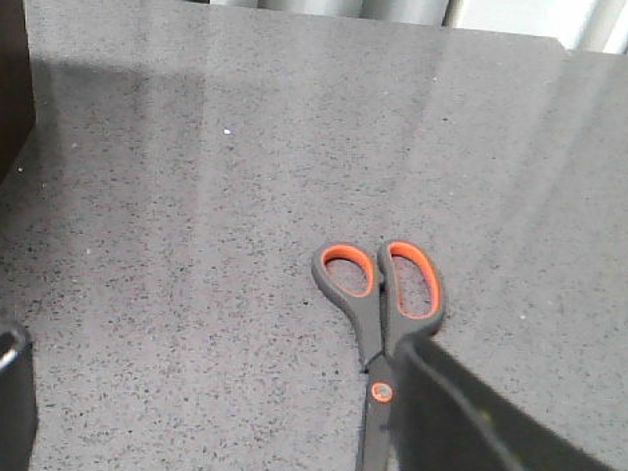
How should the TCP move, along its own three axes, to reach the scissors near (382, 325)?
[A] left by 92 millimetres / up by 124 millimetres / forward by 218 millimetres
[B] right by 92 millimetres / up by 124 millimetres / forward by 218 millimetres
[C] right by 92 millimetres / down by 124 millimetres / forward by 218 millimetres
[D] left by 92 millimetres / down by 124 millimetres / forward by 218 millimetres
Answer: C
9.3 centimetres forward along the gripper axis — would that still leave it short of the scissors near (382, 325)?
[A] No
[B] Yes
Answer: B
